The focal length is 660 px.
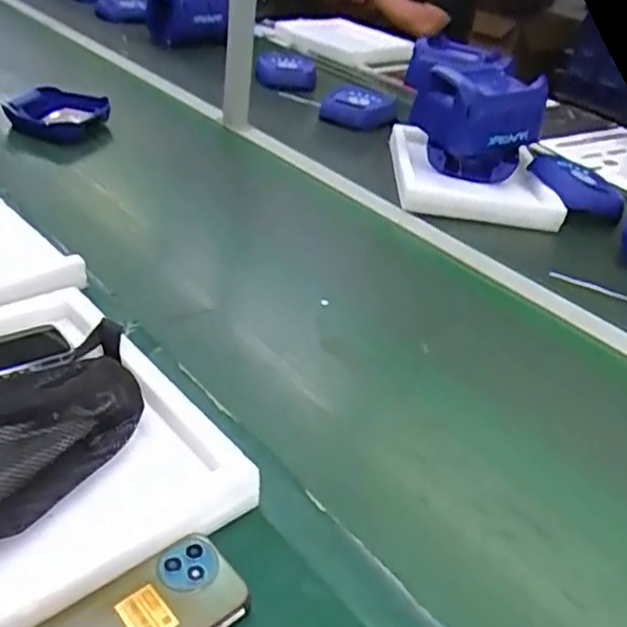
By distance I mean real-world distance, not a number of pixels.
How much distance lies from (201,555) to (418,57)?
1726 millimetres

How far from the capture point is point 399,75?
211.7 cm

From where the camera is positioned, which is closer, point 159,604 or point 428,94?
point 159,604

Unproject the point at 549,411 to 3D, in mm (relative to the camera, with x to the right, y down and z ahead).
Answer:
(312, 129, 876)

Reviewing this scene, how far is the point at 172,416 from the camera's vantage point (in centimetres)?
62.2

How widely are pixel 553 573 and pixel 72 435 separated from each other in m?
0.633

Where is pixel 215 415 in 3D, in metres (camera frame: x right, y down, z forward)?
(-0.103, 0.107, 0.699)

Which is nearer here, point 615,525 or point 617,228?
point 615,525

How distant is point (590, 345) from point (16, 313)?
2.275 ft

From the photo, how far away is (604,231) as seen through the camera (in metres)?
1.261

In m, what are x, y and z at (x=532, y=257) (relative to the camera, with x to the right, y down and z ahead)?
(0.405, -0.103, 1.225)

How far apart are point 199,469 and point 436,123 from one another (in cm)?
97.0

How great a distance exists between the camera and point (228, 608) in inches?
19.63

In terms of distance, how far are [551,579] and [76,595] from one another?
0.626 m

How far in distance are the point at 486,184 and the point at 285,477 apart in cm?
92.8

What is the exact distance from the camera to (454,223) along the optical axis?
1.236 meters

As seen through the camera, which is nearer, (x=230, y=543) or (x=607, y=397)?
(x=230, y=543)

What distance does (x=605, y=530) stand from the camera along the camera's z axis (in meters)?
0.842

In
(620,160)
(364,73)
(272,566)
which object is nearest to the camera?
(272,566)

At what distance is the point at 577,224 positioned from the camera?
4.180 feet

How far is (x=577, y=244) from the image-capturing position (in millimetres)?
1253

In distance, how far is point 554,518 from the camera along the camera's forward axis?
86.3 cm

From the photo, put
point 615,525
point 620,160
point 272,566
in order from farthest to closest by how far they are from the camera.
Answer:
1. point 620,160
2. point 615,525
3. point 272,566
